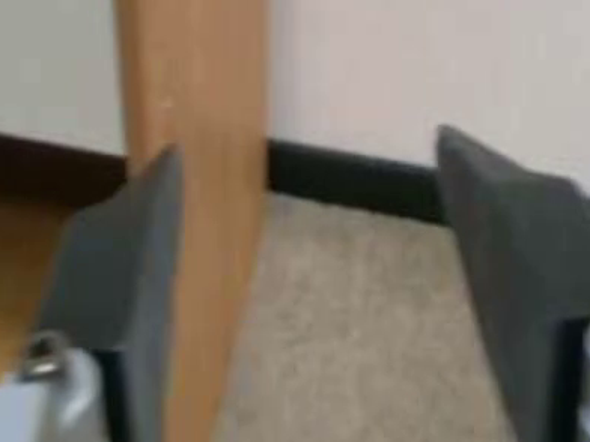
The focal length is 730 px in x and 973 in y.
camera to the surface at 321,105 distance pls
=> 83 cm.
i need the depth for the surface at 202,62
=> 50 cm.
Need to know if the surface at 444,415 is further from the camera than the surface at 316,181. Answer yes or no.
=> No.
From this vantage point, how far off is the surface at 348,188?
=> 86 cm.
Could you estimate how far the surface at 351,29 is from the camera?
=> 78 cm.
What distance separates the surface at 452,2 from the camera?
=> 75 cm.
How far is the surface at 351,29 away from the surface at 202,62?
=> 32 cm.
